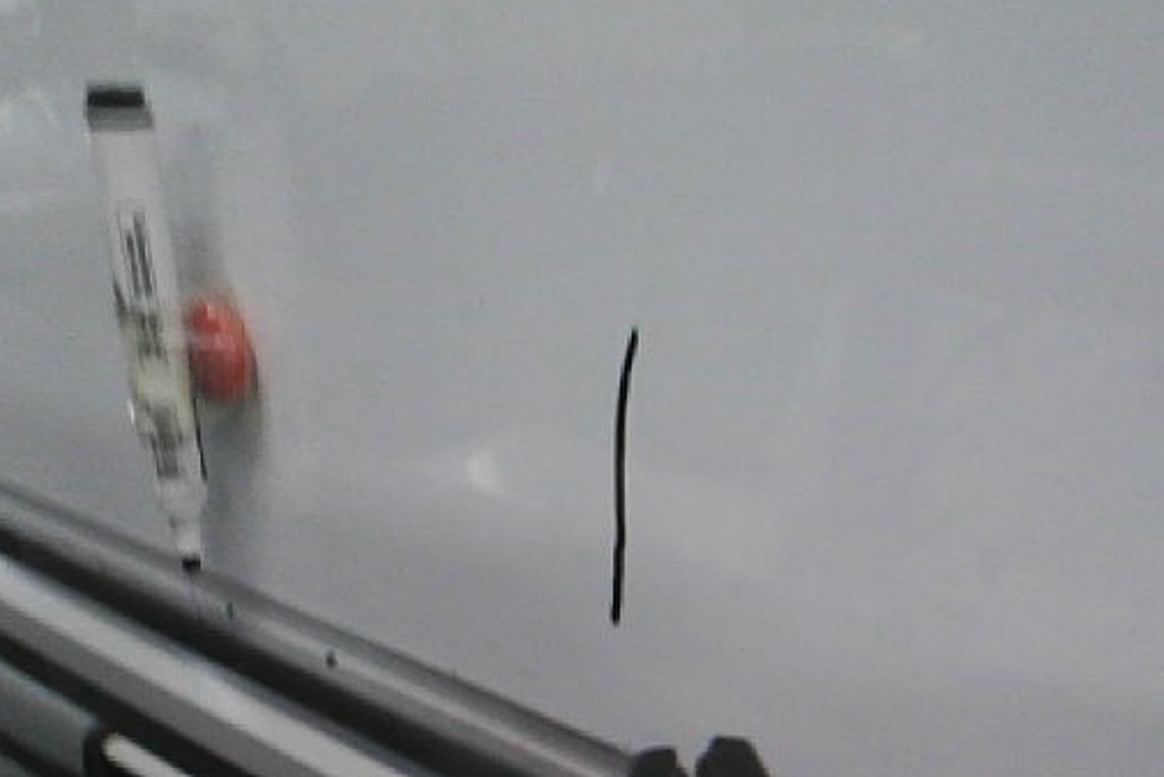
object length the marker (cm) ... 13.6
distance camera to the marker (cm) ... 27.5
